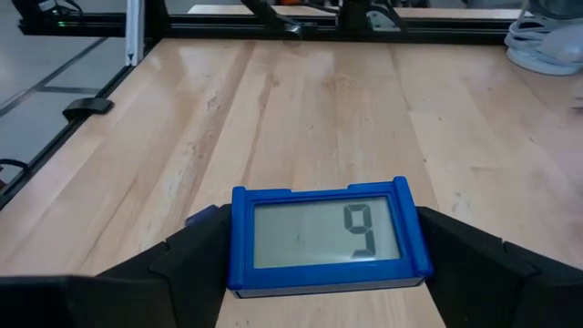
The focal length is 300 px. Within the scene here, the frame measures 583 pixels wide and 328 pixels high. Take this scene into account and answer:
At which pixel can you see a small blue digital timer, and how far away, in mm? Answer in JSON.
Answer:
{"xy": [321, 234], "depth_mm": 94}

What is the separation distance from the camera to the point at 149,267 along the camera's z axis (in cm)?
6.1

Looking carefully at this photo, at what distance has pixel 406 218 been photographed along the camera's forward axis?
0.094 m

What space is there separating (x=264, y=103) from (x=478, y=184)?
0.891ft

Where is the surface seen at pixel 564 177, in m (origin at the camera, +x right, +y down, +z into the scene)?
(0.281, 0.014, 0.302)

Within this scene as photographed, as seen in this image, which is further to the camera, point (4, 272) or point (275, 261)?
point (4, 272)

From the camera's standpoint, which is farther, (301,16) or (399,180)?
(301,16)

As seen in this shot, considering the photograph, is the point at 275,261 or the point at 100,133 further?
the point at 100,133

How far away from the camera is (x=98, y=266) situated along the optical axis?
0.243 m

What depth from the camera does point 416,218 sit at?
0.311 ft

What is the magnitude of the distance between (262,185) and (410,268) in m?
0.225

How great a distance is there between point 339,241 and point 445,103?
37.6cm

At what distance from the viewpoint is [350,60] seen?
48.7cm

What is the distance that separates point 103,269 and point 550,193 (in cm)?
41.7

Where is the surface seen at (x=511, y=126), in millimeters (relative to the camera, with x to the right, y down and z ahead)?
(270, -46, 360)

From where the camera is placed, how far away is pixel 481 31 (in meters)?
0.518

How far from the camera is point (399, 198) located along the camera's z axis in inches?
3.89

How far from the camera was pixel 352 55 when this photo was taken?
0.499 m
